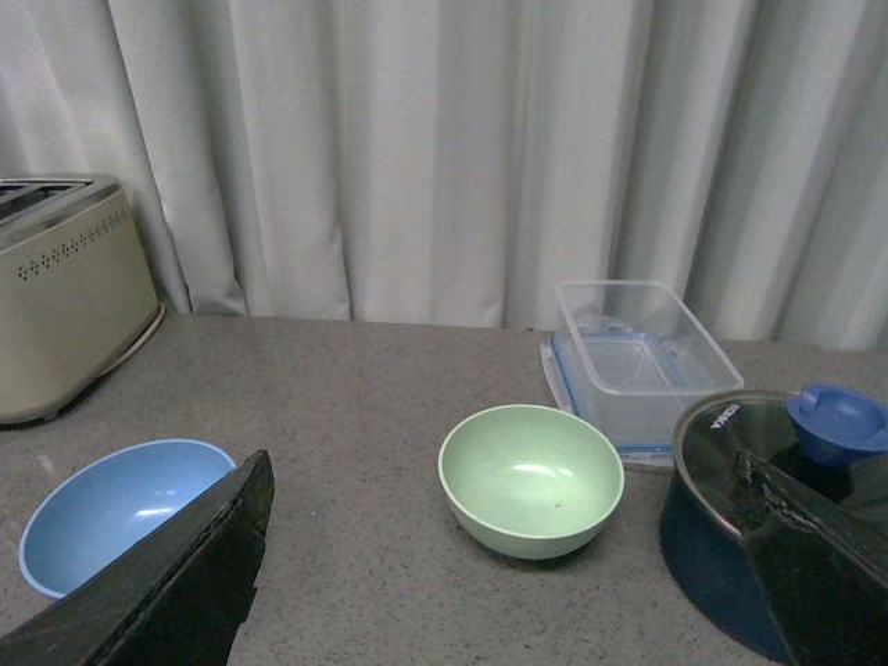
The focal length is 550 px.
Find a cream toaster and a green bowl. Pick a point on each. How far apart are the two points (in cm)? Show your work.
Cream toaster: pixel (78, 297), depth ≈ 54.3 cm
Green bowl: pixel (532, 477), depth ≈ 44.8 cm
Gap across the image ≈ 46.0 cm
Depth gap = 54.3 − 44.8 = 9.5 cm
Distance = √(gap across the image² + depth gap²) = √(46.0² + 9.5²) = 47.0 cm
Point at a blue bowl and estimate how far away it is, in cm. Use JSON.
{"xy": [118, 498], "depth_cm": 40.8}
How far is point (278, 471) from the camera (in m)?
0.47
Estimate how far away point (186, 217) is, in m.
0.61
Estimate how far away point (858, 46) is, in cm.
50.2
